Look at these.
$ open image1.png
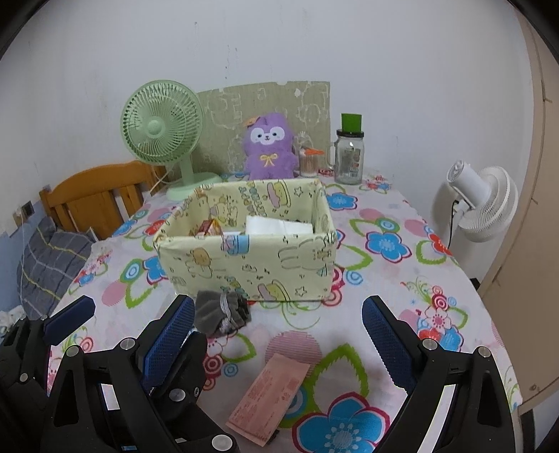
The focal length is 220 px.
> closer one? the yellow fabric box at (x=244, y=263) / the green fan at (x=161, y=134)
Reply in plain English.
In the comparison between the yellow fabric box at (x=244, y=263) and the green fan at (x=161, y=134), the closer to the camera is the yellow fabric box.
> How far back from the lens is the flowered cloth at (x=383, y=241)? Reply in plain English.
Measured from the camera, the flowered cloth at (x=383, y=241) is 33.9 cm away.
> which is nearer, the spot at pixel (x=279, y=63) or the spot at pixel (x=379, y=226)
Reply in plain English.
Of the spot at pixel (x=279, y=63) and the spot at pixel (x=379, y=226), the camera is closer to the spot at pixel (x=379, y=226).
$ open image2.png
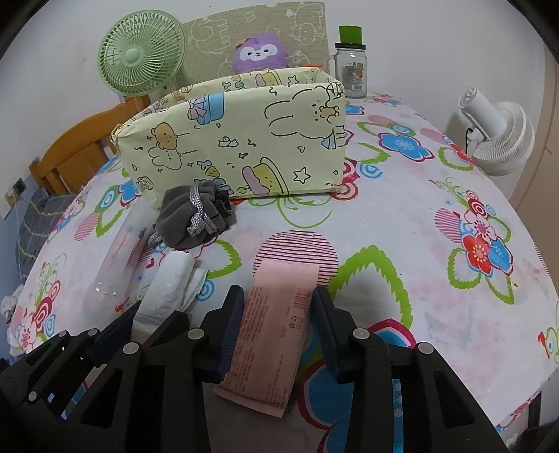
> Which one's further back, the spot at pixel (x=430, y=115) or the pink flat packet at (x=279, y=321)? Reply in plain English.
Of the spot at pixel (x=430, y=115) and the pink flat packet at (x=279, y=321), the one sitting further away is the spot at pixel (x=430, y=115).
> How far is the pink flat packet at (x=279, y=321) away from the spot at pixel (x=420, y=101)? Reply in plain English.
Straight-line distance, the pink flat packet at (x=279, y=321) to the spot at pixel (x=420, y=101): 76.7 cm.
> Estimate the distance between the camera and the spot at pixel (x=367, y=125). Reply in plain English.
The estimated depth of the spot at pixel (x=367, y=125) from the camera is 30.3 cm.
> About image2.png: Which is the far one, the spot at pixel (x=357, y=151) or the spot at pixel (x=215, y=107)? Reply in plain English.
Comparing how far the spot at pixel (x=357, y=151) and the spot at pixel (x=215, y=107) are from the camera, the farther is the spot at pixel (x=357, y=151).
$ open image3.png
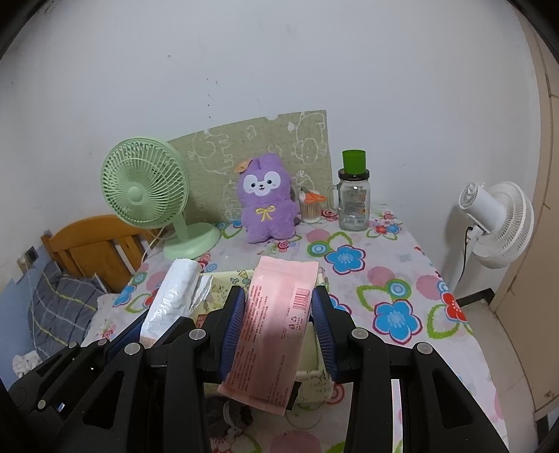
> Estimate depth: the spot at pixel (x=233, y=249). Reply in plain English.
Relative to the camera, the spot at pixel (x=233, y=249) sits at a depth of 52.5 cm.
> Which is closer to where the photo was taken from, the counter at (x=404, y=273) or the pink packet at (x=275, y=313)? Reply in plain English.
Weighing the counter at (x=404, y=273) against the pink packet at (x=275, y=313) for camera distance, the nearer is the pink packet.
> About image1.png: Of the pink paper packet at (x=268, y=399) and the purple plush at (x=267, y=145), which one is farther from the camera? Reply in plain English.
Of the purple plush at (x=267, y=145) and the pink paper packet at (x=268, y=399), the one farther from the camera is the purple plush.
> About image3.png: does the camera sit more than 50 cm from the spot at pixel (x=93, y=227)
yes
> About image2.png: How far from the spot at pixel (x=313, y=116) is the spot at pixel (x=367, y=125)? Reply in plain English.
A string stretched from the spot at pixel (x=367, y=125) to the spot at pixel (x=313, y=116) would measure 21.9 cm.
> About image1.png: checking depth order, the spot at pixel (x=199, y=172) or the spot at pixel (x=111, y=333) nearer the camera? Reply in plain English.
From the camera's viewpoint, the closer of the spot at pixel (x=199, y=172) and the spot at pixel (x=111, y=333) is the spot at pixel (x=111, y=333).
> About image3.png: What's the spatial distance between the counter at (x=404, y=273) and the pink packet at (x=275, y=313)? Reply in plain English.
Between the counter at (x=404, y=273) and the pink packet at (x=275, y=313), the distance is 33.9 cm.
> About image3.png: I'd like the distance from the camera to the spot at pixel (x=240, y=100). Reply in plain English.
The camera sees the spot at pixel (x=240, y=100) at a depth of 49.7 cm.
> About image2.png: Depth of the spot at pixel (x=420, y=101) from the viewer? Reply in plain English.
The z-distance from the camera to the spot at pixel (x=420, y=101) is 51.9 cm.
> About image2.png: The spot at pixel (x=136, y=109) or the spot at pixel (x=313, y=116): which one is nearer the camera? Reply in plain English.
The spot at pixel (x=136, y=109) and the spot at pixel (x=313, y=116) differ in depth, and the closer of them is the spot at pixel (x=313, y=116).
